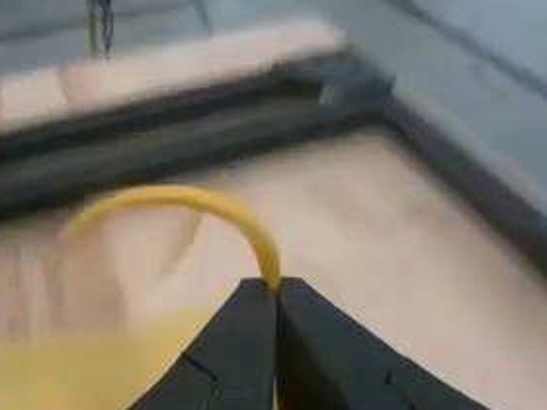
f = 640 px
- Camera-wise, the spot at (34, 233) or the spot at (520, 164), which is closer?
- The spot at (34, 233).
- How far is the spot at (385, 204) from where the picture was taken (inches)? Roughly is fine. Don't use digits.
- Fourteen inches.
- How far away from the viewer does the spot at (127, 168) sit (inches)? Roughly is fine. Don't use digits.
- Fourteen inches.
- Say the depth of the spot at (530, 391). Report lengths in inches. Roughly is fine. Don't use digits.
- Eleven inches.
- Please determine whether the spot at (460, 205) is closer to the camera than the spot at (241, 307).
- No.
